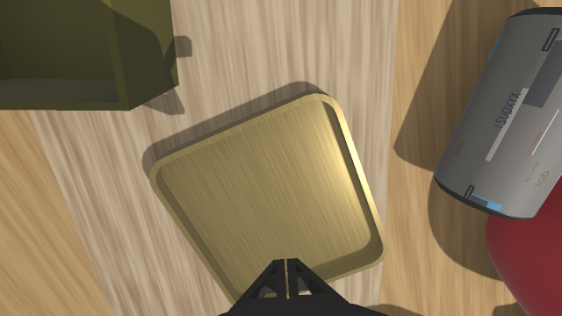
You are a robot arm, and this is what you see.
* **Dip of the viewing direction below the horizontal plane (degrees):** 68
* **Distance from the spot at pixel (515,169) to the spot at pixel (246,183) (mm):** 178
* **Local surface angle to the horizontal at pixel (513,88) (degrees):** 64
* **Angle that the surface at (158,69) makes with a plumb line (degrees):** 0
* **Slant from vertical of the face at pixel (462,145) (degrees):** 4
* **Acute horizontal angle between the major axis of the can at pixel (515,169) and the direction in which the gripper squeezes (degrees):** 73
